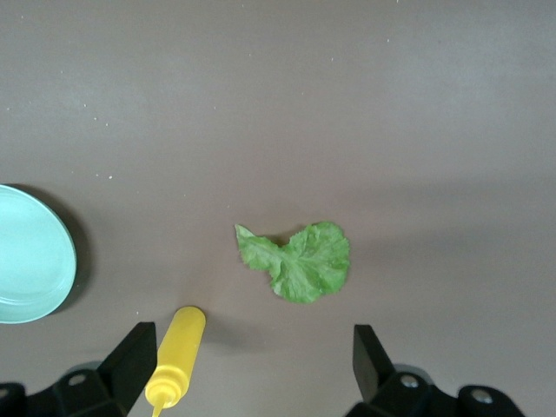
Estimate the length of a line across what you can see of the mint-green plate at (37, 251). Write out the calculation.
Real size ≈ 16.6 cm
Opposite edges: (38, 201), (38, 318)
Size in the image = 318 − 201 = 117 px
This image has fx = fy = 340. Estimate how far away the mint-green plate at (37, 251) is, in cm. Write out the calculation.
Distance = focal length × real size / size in the image = 340 × 16.6 / 117 = 48.2 cm
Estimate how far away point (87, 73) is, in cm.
41.8
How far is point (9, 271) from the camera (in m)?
0.472
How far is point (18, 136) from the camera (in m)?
0.435
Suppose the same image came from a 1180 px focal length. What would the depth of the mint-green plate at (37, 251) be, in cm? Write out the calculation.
Distance = focal length × real size / size in the image = 1180 × 16.6 / 117 = 167.4 cm
